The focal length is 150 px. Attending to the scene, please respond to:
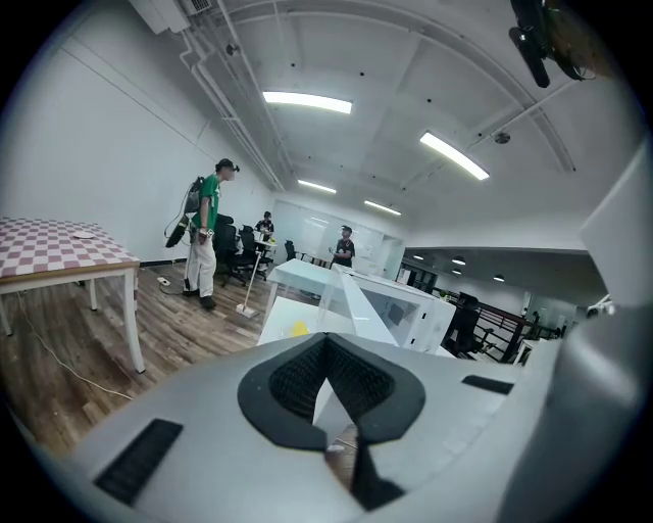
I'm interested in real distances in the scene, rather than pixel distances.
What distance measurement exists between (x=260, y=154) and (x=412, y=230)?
5496 mm

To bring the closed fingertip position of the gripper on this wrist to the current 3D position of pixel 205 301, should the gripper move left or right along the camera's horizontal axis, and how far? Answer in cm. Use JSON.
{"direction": "left", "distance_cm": 144.0}

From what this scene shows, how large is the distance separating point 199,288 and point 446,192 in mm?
5927

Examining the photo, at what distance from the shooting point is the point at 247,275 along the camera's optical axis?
3.286 m

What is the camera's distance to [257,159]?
11.312 feet

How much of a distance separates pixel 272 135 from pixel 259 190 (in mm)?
1812

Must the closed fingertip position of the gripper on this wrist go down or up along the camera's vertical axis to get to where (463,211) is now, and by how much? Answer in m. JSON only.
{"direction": "up", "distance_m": 1.231}

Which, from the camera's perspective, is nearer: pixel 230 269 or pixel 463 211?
pixel 230 269

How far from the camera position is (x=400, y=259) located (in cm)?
529.3

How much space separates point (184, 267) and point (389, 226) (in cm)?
615.2

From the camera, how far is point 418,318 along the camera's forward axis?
47.6 centimetres

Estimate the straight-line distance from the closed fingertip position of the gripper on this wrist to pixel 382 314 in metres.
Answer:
0.691

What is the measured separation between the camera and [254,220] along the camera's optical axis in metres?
4.872

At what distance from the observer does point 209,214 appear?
1464 millimetres

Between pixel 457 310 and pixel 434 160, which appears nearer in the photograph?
pixel 457 310

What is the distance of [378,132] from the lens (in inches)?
104.22

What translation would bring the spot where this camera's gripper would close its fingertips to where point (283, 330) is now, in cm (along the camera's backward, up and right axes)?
(-38.5, -20.1, -15.5)

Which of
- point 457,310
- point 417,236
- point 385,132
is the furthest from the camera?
point 417,236

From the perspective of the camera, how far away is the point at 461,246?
306.5 centimetres

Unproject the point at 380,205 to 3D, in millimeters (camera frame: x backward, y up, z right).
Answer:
(-4582, 1637, 1728)

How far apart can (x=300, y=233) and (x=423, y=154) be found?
4470 mm

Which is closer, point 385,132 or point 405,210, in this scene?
point 385,132

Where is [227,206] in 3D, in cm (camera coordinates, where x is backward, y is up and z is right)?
(-332.2, 125.1, -243.1)

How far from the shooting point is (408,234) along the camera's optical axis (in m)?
5.522

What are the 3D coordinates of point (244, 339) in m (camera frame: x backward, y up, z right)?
(-1.321, -0.820, -0.807)

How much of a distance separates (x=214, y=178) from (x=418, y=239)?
5660 millimetres

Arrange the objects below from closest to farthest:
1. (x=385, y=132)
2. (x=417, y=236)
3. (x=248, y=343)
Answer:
(x=248, y=343)
(x=385, y=132)
(x=417, y=236)
